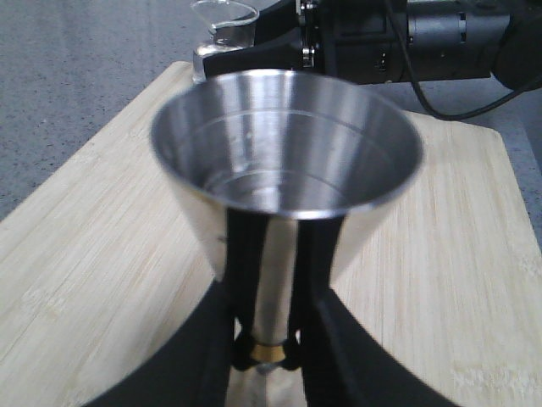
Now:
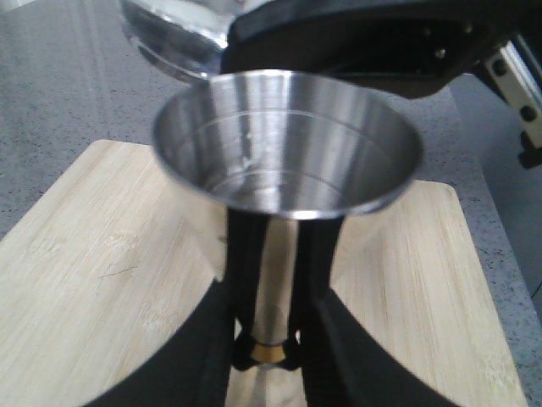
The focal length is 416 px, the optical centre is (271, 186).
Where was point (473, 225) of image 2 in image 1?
[514, 169]
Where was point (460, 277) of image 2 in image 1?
[501, 198]
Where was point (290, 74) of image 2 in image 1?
moved
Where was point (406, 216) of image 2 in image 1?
[454, 150]
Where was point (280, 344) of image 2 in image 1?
moved
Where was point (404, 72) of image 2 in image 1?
out of view
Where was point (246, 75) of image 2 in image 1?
moved
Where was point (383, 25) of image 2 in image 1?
out of view
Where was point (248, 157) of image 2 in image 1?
moved
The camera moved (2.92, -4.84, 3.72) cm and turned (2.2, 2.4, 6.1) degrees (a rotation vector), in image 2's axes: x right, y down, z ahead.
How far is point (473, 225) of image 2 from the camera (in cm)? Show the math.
In image 1: (514, 169)
Lens distortion: small
With the camera's turn undone = (514, 169) rotated by (-2.2, -2.4, -6.1) degrees = (489, 161)
Parallax in y = 161 - 225 = -64 px
Pixels from centre = 161 - 186 = -25 px
Depth = (focal length * move down - pixels from centre * move ahead) / parallax = (416 * (-4.84) - (-25) * 3.72) / (-64) = (-2013.44 - (-93)) / (-64) = -1920.44 / (-64) = 30.0 cm
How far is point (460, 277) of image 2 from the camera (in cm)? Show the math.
In image 1: (501, 198)
Lens distortion: small
With the camera's turn undone = (501, 198) rotated by (-2.2, -2.4, -6.1) degrees = (480, 190)
Parallax in y = 190 - 277 = -87 px
Pixels from centre = 190 - 186 = 4 px
Depth = (focal length * move down - pixels from centre * move ahead) / parallax = (416 * (-4.84) - 4 * 3.72) / (-87) = (-2013.44 - 14.88) / (-87) = -2028.32 / (-87) = 23.3 cm
